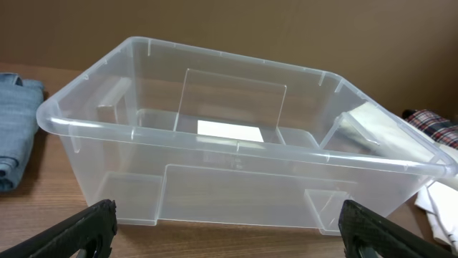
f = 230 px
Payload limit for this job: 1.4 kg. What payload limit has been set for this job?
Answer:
The payload limit is 1.4 kg.
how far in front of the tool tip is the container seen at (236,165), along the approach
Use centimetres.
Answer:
~9.9 centimeters
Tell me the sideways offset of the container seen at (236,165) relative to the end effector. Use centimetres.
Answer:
0.6 centimeters to the right
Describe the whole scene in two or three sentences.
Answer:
A large clear plastic bin with no lid on it sits on a brown wooden surface. Folded blue fabric lies at the left, and white and plaid fabric can be seen at the right. Two dark gripper fingers reach in from the bottom corners.
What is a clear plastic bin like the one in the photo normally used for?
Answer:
It is normally used for storing and organising household items.
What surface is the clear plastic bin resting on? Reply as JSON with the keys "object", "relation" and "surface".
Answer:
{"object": "clear plastic bin", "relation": "on", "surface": "brown wooden surface"}
